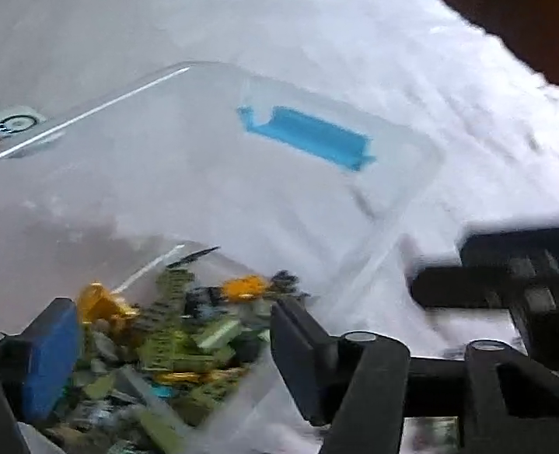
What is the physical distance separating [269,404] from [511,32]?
198.6cm

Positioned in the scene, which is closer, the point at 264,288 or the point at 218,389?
the point at 218,389

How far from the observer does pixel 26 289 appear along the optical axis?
1.256 ft

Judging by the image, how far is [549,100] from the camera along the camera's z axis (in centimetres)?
84.0

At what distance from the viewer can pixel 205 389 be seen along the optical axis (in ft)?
1.049

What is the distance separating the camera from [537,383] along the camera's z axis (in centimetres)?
8.6

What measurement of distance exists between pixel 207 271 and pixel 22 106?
33.2 cm

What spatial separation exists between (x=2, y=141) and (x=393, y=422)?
1.813 ft

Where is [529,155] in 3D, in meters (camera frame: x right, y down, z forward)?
(0.313, -0.081, 0.670)

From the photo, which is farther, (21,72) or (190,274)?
(21,72)

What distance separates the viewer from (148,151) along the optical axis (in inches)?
21.91

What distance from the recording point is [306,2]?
3.606 feet

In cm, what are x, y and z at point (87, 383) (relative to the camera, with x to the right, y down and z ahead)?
(-10.7, 9.2, 31.4)

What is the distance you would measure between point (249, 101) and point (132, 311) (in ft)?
0.528

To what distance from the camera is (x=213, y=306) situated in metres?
0.387

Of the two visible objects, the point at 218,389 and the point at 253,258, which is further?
the point at 253,258

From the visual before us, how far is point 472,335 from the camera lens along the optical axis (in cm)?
40.7

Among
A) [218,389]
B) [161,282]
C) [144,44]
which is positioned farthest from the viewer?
[144,44]

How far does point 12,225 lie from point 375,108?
465mm

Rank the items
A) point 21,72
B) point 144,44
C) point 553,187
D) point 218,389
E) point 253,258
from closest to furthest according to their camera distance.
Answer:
point 218,389
point 253,258
point 553,187
point 21,72
point 144,44

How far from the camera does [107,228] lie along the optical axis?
1.488 ft

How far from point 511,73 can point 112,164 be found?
0.713 metres

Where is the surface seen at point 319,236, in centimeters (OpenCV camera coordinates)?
(3.4, 0.8, 48.3)
